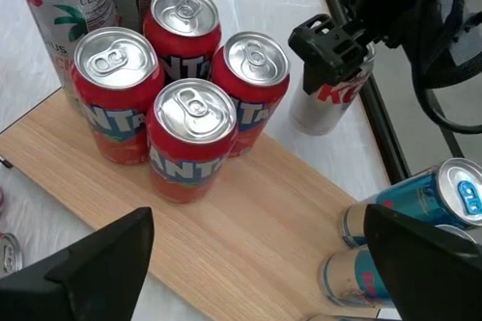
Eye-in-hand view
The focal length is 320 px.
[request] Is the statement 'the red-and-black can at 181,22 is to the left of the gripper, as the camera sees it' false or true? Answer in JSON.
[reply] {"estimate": "true"}
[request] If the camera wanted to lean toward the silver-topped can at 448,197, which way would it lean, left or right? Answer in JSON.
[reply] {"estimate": "right"}
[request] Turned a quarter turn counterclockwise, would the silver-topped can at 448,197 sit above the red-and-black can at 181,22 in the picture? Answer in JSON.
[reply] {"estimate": "yes"}
